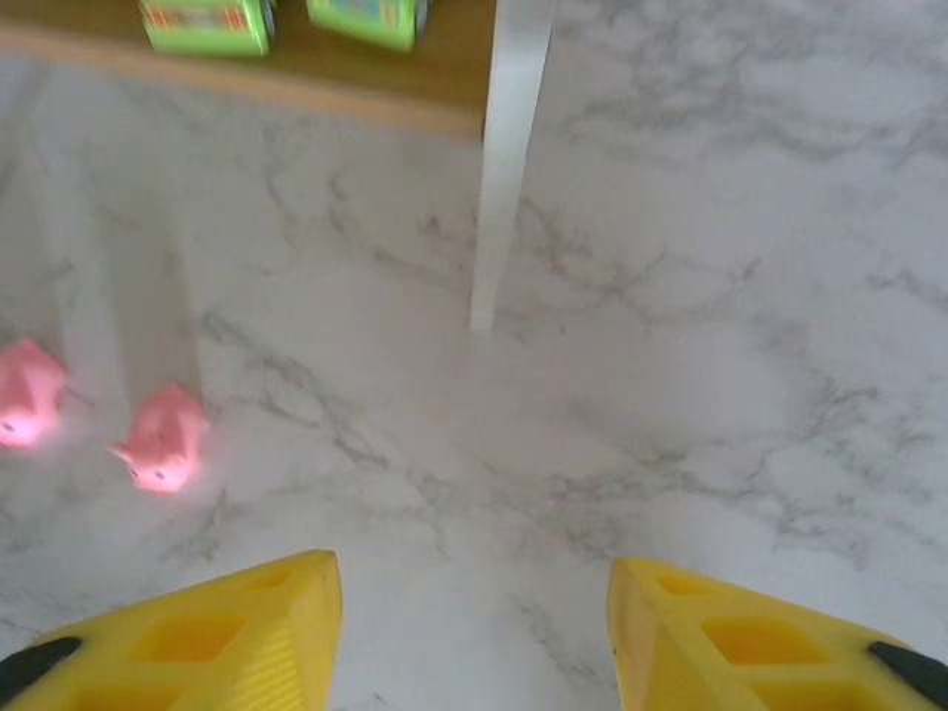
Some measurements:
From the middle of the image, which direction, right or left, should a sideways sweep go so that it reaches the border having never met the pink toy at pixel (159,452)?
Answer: right
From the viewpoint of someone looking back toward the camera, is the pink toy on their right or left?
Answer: right
